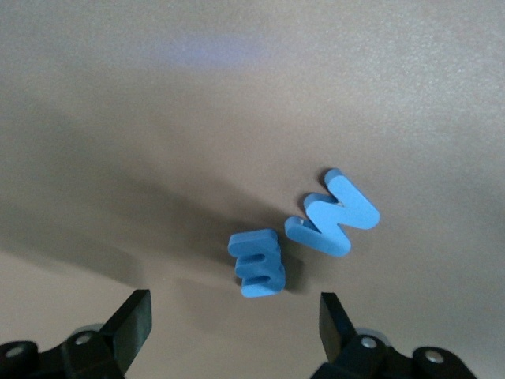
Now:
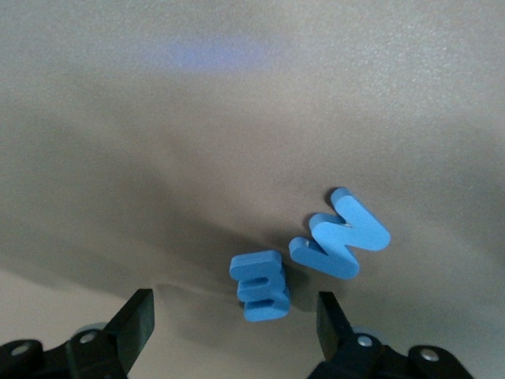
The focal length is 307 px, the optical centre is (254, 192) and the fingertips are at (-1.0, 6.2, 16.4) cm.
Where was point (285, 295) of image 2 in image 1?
[280, 272]
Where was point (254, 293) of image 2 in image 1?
[251, 270]
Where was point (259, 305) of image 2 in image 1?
[256, 282]
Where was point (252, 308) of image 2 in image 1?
[249, 284]
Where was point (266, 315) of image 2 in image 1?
[262, 291]
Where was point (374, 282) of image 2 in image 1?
[365, 260]
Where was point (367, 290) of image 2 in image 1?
[358, 268]
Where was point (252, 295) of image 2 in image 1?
[250, 271]
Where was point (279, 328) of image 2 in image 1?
[275, 305]
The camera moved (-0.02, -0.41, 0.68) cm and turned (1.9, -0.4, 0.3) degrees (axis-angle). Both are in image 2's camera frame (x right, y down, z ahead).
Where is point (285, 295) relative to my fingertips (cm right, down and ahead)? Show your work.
Same point in image 1: (280, 272)
Lens distortion: small, but the parallax is too slight for a reliable depth
Estimated depth ≈ 14.5 cm
Right of the camera = (x - centre x) * depth / focal length = (285 - 254) * 14.5 / 307 = 1.5 cm
Down from the camera = (y - centre y) * depth / focal length = (295 - 192) * 14.5 / 307 = 4.9 cm
From the fingertips = (right, down, depth) - fingertips = (1.5, 4.9, 14.5) - (-1.0, 6.2, 16.4) = (2.5, -1.3, -1.9) cm
Would the fingertips close on that exact spot? maybe
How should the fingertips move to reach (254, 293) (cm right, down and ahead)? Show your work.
Same point in image 1: (251, 270)
Lens distortion: small
Corrected for the turn = (251, 270) rotated by (-1.9, 0.4, -0.3) degrees = (254, 281)
Shift in y = 281 - 293 = -12 px
Pixels from centre = 281 - 192 = 89 px
Depth = (focal length * move down - pixels from centre * move ahead) / shift = (307 * (-0.41) - 89 * 0.68) / (-12) = (-125.87 - 60.52) / (-12) = -186.39 / (-12) = 15.5 cm
Right of the camera = (x - centre x) * depth / focal length = (254 - 254) * 15.5 / 307 = 0.0 cm
Down from the camera = (y - centre y) * depth / focal length = (293 - 192) * 15.5 / 307 = 5.1 cm
From the fingertips = (right, down, depth) - fingertips = (0.0, 5.1, 15.5) - (-1.0, 6.2, 16.4) = (1.0, -1.1, -0.9) cm
Would the fingertips close on that exact spot? maybe
